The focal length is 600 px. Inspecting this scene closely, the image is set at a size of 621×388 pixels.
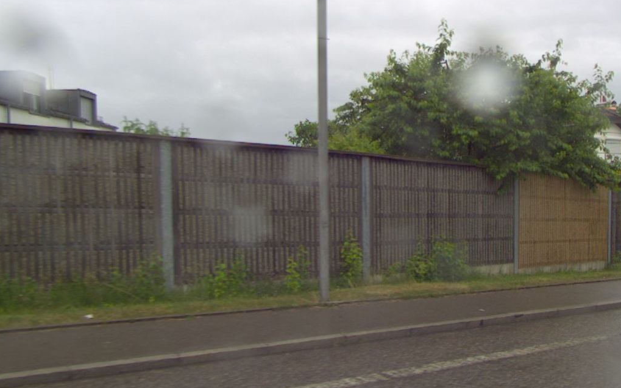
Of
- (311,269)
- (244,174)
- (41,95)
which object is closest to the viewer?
(244,174)

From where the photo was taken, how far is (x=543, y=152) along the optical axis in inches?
562

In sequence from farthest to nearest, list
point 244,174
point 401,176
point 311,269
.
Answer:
point 401,176, point 311,269, point 244,174

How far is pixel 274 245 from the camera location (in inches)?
397

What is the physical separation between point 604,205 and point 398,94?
321 inches

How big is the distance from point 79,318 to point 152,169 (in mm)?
2683

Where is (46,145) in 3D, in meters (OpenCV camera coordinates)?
(-3.59, -0.63, 8.46)

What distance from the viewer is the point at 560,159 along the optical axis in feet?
49.2

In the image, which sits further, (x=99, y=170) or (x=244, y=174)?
(x=244, y=174)

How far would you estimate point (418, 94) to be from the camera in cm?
1312

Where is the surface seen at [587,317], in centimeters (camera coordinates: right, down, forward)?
(409, 176, 860)

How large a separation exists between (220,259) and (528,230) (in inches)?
333

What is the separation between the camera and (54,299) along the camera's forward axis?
320 inches

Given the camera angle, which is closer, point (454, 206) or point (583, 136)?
point (454, 206)

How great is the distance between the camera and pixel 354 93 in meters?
16.5

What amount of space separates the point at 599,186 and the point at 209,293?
12.8 metres

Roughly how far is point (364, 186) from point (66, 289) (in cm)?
524

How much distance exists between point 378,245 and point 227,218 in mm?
3074

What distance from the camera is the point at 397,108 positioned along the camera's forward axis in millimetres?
12757

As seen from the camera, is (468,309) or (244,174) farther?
(244,174)

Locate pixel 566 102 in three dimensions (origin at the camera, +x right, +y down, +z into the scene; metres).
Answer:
(6.05, -2.08, 13.92)

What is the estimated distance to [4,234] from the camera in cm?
821

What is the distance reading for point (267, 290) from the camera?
30.7 ft
